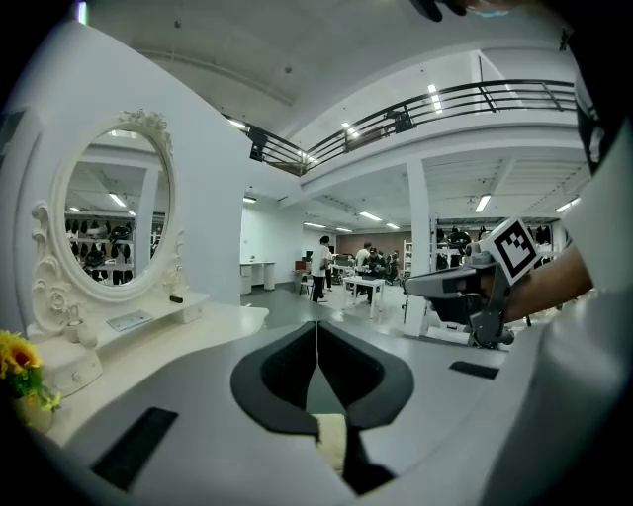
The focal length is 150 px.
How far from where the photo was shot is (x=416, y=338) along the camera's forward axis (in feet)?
5.05

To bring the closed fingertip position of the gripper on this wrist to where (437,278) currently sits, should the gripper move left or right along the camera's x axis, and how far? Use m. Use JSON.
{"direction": "right", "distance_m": 0.159}

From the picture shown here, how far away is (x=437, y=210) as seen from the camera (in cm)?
341.7

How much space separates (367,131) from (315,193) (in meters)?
1.70

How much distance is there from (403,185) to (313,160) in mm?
2252

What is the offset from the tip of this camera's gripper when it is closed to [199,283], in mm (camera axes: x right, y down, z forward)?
(-701, 141, 650)

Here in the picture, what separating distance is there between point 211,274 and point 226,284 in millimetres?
147

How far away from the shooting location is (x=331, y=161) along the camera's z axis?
2.71 metres

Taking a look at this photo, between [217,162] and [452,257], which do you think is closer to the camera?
[217,162]

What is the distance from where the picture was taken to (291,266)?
481.8 cm

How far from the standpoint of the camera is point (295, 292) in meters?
4.24

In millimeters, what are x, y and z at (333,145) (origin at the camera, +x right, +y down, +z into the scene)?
(468, -2634, 3285)

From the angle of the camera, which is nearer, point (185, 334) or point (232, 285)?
point (185, 334)

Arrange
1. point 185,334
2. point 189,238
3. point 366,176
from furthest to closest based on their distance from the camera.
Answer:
point 366,176 → point 189,238 → point 185,334

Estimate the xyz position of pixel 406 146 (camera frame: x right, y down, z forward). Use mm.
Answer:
(1329, -1528, 1734)

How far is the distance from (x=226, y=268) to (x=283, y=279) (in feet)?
12.32

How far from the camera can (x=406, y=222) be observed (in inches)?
211.48

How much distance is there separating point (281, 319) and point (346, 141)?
3.69 metres

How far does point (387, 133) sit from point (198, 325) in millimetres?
3502

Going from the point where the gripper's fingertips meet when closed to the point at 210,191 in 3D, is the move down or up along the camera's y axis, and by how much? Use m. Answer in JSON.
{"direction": "up", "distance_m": 0.446}

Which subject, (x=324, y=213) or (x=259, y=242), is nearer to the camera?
(x=259, y=242)

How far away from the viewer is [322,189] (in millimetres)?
3021

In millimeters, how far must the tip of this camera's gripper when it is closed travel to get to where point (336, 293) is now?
4750

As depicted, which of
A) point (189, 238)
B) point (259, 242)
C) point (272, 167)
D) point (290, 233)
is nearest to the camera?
point (189, 238)

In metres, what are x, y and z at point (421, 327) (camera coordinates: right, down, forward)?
(1.370, 0.988, 1.564)

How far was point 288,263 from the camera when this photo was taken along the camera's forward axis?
4.73 m

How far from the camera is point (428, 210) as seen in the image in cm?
161.4
